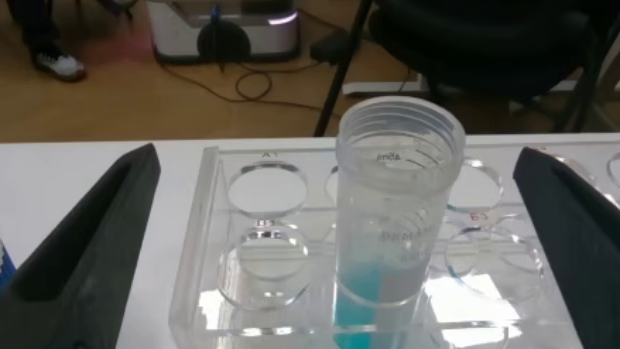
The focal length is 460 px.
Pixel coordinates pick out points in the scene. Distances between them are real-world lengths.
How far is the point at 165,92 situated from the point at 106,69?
0.323 m

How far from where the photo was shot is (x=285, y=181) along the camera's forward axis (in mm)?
263

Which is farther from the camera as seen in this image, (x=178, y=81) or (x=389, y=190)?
(x=178, y=81)

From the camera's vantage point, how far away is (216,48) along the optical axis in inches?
67.72

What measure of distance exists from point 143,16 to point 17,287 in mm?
2300

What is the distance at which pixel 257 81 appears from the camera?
169.7cm

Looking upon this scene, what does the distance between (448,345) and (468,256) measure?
4.4 centimetres

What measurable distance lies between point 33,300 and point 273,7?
1747mm

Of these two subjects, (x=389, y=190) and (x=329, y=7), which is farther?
(x=329, y=7)

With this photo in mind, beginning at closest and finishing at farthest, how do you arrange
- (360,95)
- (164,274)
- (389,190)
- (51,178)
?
(389,190)
(164,274)
(51,178)
(360,95)

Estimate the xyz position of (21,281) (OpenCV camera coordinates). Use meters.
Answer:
(-0.057, 0.021, 0.088)

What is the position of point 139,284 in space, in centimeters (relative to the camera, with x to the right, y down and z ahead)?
(-8.1, 5.2, 21.4)

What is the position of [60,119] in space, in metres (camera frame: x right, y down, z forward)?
(-0.852, -0.188, 1.531)

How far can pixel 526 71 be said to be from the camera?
2.843ft

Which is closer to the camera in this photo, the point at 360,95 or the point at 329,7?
the point at 360,95

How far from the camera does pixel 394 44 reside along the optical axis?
100.8cm

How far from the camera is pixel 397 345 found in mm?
158

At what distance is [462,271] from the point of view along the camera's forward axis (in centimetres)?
20.4

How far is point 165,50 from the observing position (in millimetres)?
1764

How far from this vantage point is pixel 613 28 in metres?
0.782

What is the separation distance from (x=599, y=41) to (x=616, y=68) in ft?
1.811

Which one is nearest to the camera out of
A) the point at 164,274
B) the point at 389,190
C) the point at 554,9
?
the point at 389,190
